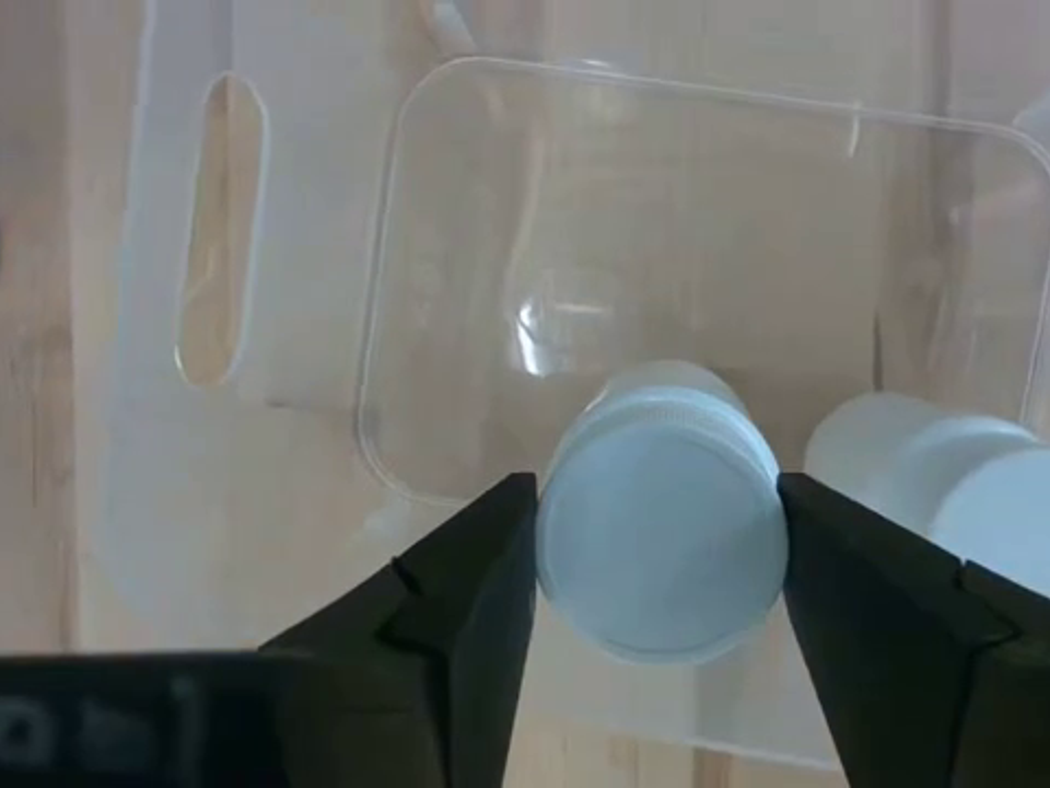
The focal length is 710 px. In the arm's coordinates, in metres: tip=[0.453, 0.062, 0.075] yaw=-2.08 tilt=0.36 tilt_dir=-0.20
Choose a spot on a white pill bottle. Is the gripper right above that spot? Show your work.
White pill bottle: pixel (661, 543)
Going straight down, the gripper lands at: (675, 516)
Error right in the image ≈ -0.002 m
Error up in the image ≈ -0.003 m
Image right, in the arm's axes = (cos(yaw), sin(yaw)) = (cos(-2.08), sin(-2.08)) = (-0.487, -0.873)
Image up, in the arm's axes = (-sin(yaw), cos(yaw)) = (0.873, -0.487)
Move = error right × image right + error up × image up = -0.002 × (-0.487, -0.873) + (-0.003) × (0.873, -0.487) = (-0.002, 0.003) m
Target = tip + move = (0.453, 0.062) + (-0.002, 0.003) = (0.451, 0.065) m
Distance to move = √((-0.002)² + 0.003²) = 0.004 m
Lined up (within 0.02 m)? 0.004 < 0.02, so yes
